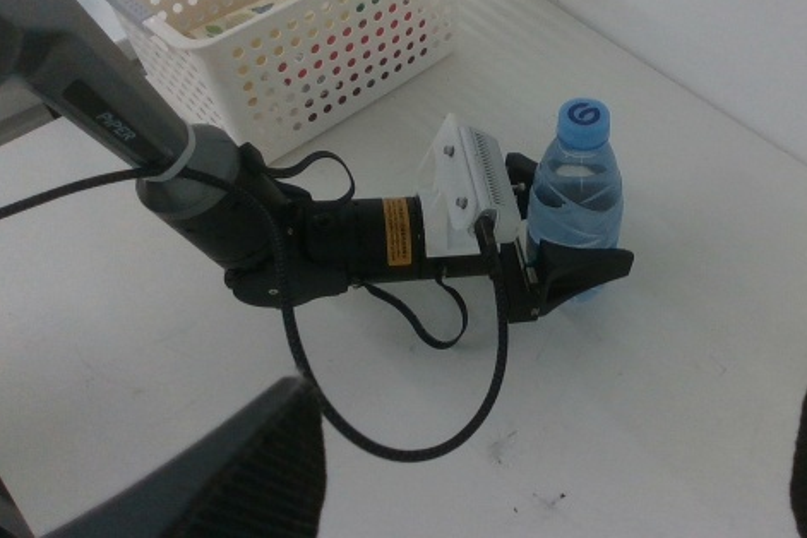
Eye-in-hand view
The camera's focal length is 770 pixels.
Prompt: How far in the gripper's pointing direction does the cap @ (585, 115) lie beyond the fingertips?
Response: Approximately 34.6 cm

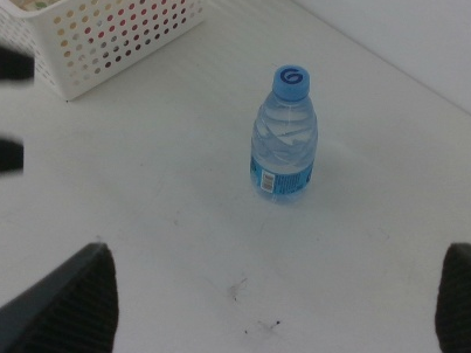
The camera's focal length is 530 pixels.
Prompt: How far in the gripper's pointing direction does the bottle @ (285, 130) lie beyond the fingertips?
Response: Approximately 35.2 cm

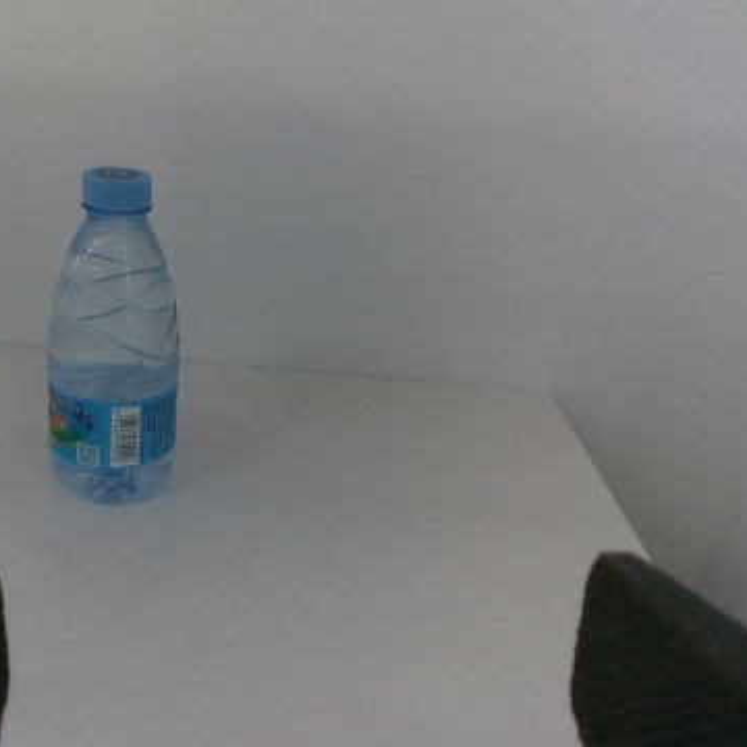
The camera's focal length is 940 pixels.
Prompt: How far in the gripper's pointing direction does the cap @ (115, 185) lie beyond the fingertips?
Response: Approximately 32.7 cm

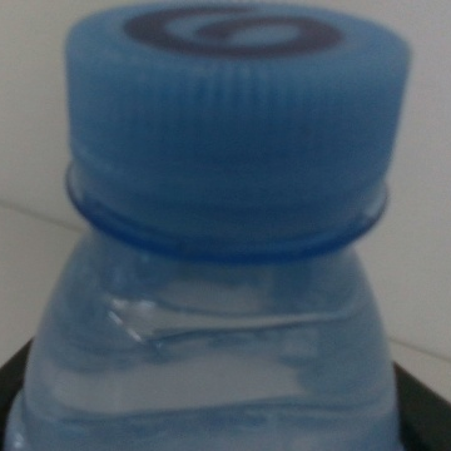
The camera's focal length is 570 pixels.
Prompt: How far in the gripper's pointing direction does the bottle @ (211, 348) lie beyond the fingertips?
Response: Approximately 11.1 cm

